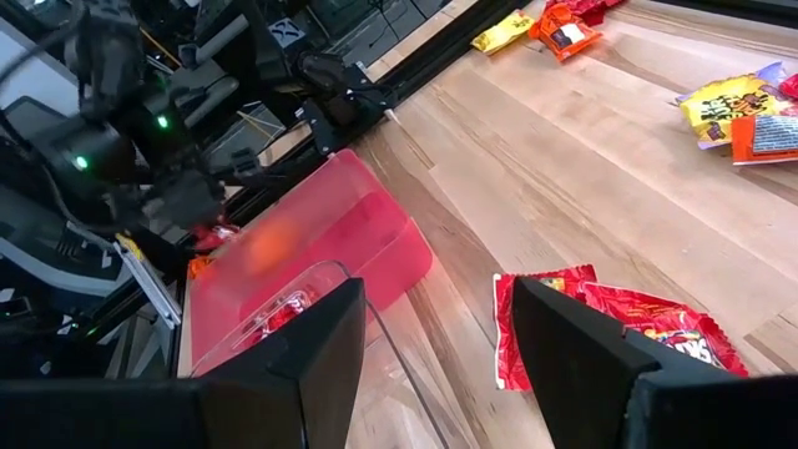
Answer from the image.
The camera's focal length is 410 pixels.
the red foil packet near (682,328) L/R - right
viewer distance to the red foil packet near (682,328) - 240 millimetres
